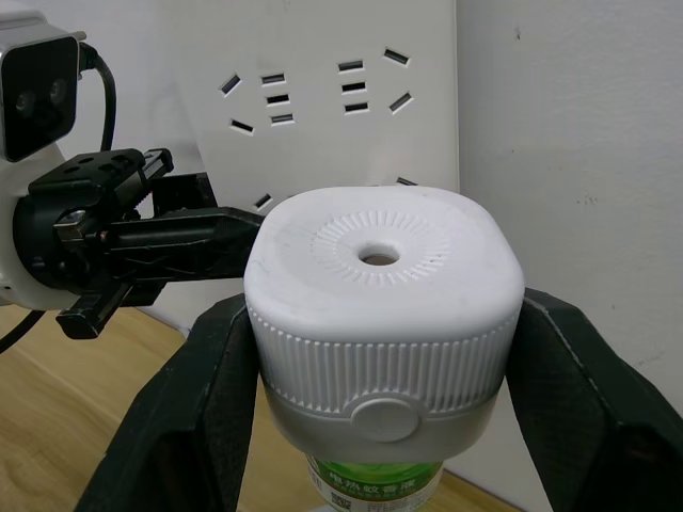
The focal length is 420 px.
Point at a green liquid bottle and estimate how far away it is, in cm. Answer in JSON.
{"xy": [354, 488], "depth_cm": 10.0}
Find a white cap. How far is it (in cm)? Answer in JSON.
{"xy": [382, 356], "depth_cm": 7.1}
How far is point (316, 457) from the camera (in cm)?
9.1
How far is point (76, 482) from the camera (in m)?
0.35
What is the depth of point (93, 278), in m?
0.16
